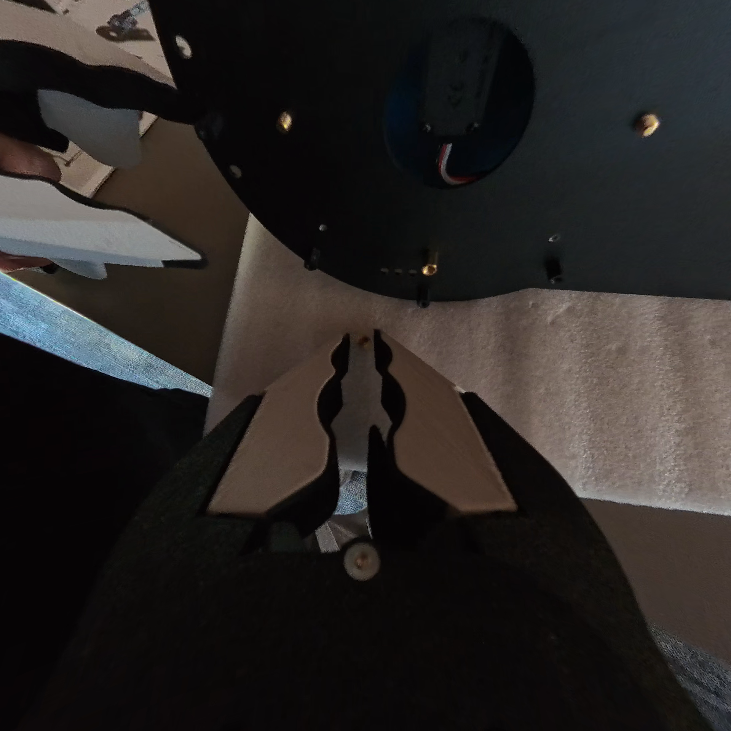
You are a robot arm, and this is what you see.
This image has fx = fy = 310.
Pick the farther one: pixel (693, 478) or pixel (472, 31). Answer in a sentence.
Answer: Of the pair pixel (693, 478) and pixel (472, 31), the one farther out is pixel (693, 478).
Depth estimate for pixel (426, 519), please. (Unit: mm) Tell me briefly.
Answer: Pixel (426, 519) is at a depth of 69 mm.
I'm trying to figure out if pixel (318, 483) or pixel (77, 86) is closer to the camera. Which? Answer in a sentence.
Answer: For pixel (318, 483) versus pixel (77, 86), closer to the camera is pixel (318, 483).
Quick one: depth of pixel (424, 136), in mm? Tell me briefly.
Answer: Pixel (424, 136) lies at roughly 98 mm from the camera.
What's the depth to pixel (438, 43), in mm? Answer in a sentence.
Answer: The distance from the camera to pixel (438, 43) comes out to 79 mm.
